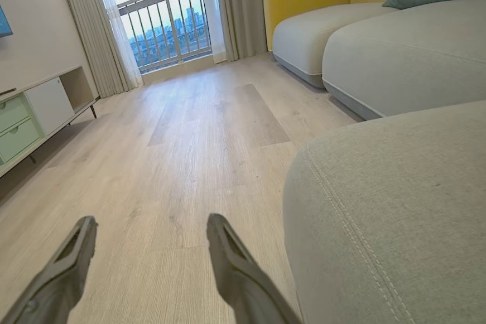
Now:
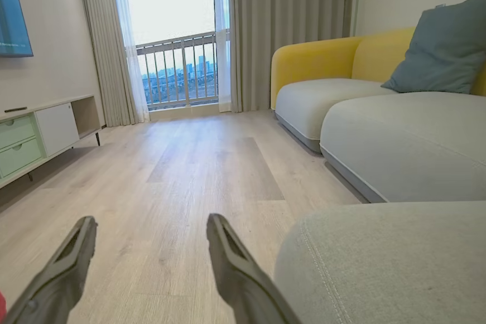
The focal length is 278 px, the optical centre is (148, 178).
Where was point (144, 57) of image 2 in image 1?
[127, 17]
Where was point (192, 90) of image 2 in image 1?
[184, 47]
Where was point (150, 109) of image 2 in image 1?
[142, 71]
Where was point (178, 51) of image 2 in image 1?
[163, 4]
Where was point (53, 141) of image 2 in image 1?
[48, 120]
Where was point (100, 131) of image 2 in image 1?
[95, 103]
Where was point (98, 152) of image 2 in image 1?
[96, 124]
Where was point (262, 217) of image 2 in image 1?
[268, 160]
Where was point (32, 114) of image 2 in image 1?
[22, 94]
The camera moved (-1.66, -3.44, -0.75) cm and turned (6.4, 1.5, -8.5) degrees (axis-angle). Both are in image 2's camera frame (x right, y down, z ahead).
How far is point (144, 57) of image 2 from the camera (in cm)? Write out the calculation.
Match in image 1: (127, 17)
Lens distortion: small
Corrected for the turn = (127, 17) rotated by (-6.4, -1.5, 8.5) degrees = (142, 54)
Shift in y = 54 - 57 = -3 px, too small to triangulate
Depth by eye ≈ 374.5 cm
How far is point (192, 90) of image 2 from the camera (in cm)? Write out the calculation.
Match in image 1: (184, 47)
Lens distortion: small
Corrected for the turn = (184, 47) rotated by (-6.4, -1.5, 8.5) degrees = (191, 89)
Shift in x = 191 - 192 = -1 px, too small to triangulate
Depth by eye ≈ 379.2 cm
